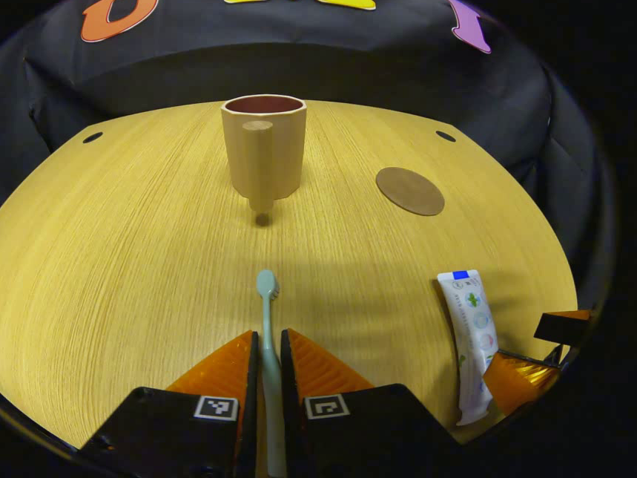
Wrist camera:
Measured from the camera, the toothbrush seen at (269, 338) is 14.2cm away.
The estimated depth of the cup seen at (264, 149) from the camera is 15.3cm.
Between the point at (343, 134) and the table seen at (94, 280), the greater distance from the camera belongs to the point at (343, 134).
The camera sees the point at (318, 151) at a depth of 30.8cm.
